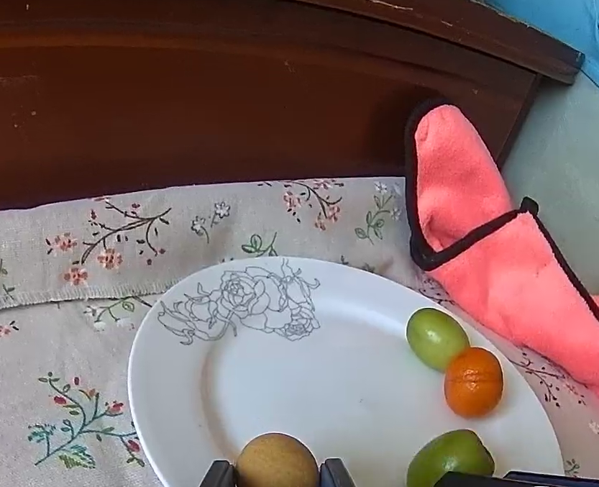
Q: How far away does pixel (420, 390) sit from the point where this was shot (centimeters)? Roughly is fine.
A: 25
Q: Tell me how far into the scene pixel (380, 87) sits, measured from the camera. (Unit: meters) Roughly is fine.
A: 0.32
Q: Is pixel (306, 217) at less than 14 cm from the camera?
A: no
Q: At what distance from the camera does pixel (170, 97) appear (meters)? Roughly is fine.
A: 0.26
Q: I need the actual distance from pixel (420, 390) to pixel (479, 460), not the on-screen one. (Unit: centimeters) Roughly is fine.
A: 7
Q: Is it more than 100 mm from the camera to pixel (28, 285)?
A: yes
